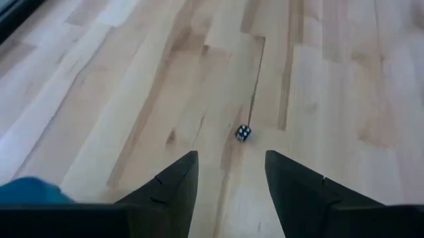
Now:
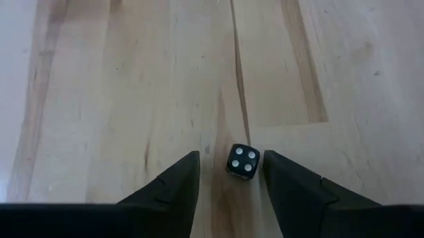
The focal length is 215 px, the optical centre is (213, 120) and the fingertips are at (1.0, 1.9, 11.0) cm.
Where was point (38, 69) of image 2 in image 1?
[161, 70]
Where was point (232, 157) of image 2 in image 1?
[240, 127]
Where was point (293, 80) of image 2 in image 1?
[276, 109]
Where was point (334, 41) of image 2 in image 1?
[300, 99]
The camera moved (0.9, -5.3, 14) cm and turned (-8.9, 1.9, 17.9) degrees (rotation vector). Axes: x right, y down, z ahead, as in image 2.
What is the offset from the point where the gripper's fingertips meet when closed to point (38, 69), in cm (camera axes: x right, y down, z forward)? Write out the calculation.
Same point in image 1: (161, 70)
Lens distortion: small
With the camera's turn undone = (161, 70) rotated by (8.9, -1.9, -17.9) degrees = (132, 54)
Parallax in x = 132 - 38 = 94 px
Pixels from centre = 132 - 213 = -81 px
Depth = (focal length × move right - pixels from centre × move ahead) / parallax = (215 × 0.9 - (-81) × 14) / 94 = (193.5 - (-1134)) / 94 = 1327.5 / 94 = 14.1 cm
Right of the camera ≈ -11.7 cm
Down from the camera ≈ -3.4 cm
From the fingertips = (right, down, depth) - fingertips = (-11.7, -3.4, 14.1) - (1.0, 1.9, 11.0) = (-12.7, -5.3, 3.1) cm
Between the fingers? no
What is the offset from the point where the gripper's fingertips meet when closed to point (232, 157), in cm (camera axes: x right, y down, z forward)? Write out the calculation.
Same point in image 1: (240, 127)
Lens distortion: small
With the camera's turn undone = (240, 127) rotated by (8.9, -1.9, -17.9) degrees = (229, 86)
Parallax in y = 86 - 157 = -71 px
Pixels from centre = 86 - 120 = -34 px
Depth = (focal length × move down - pixels from centre × move ahead) / parallax = (215 × (-5.3) - (-34) × 14) / (-71) = (-1139.5 - (-476)) / (-71) = -663.5 / (-71) = 9.3 cm
Right of the camera = (x - centre x) × depth / focal length = (232 - 213) × 9.3 / 215 = 0.8 cm
Down from the camera = (y - centre y) × depth / focal length = (157 - 120) × 9.3 / 215 = 1.6 cm
From the fingertips = (right, down, depth) - fingertips = (0.8, 1.6, 9.3) - (1.0, 1.9, 11.0) = (-0.2, -0.3, -1.7) cm
Between the fingers? yes
